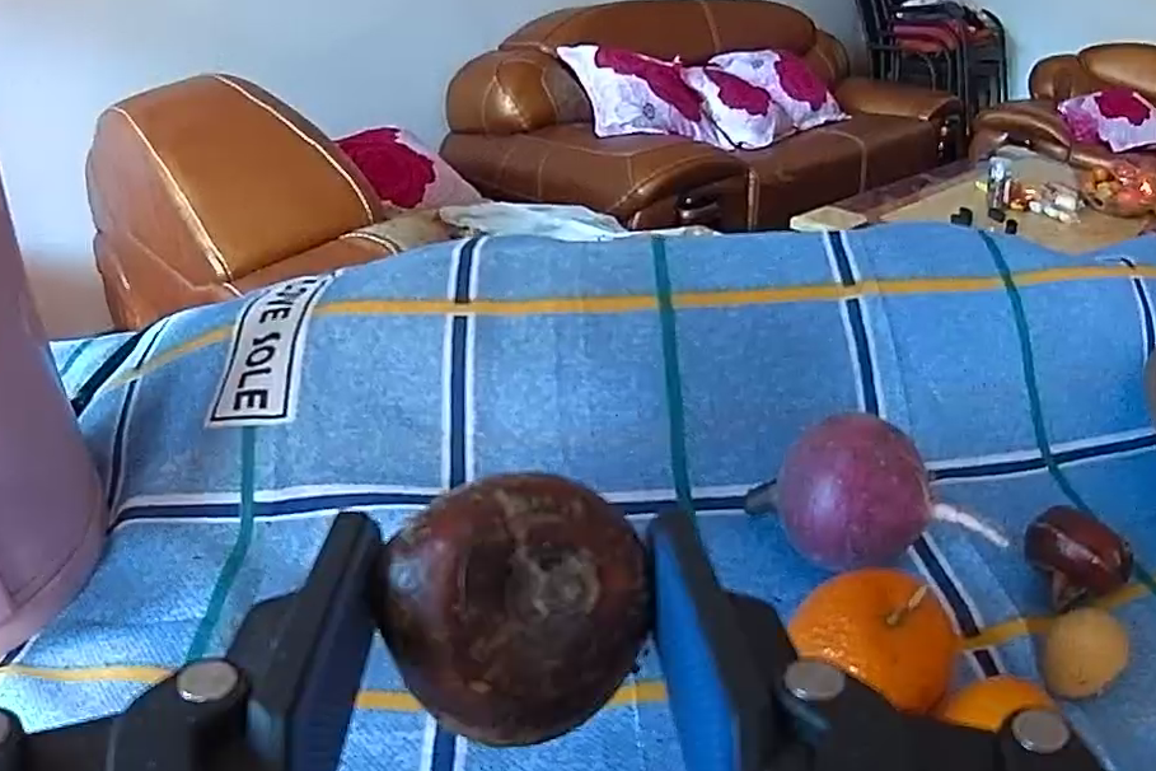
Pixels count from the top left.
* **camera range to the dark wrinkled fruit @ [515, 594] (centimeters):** 10.2
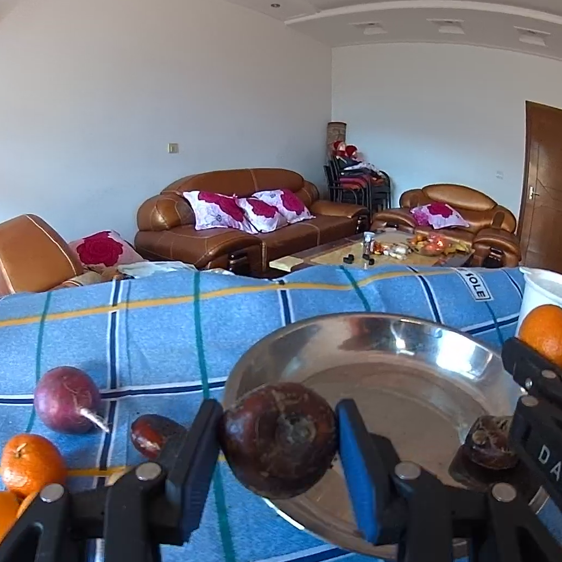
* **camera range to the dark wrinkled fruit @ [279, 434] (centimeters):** 10.2
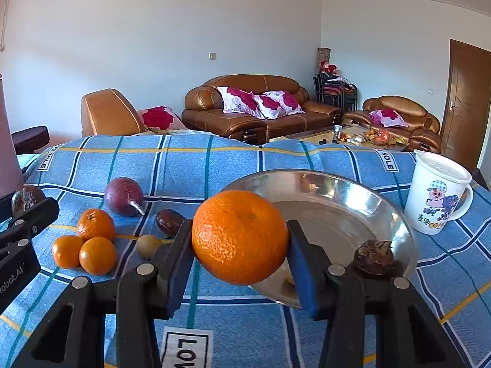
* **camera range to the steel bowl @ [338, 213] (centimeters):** 29.0
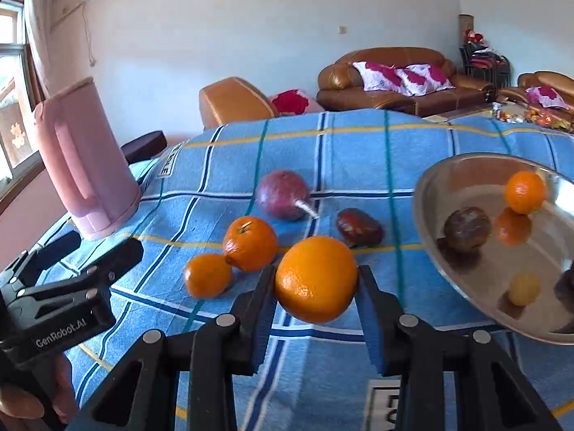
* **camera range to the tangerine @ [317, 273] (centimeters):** 9.9
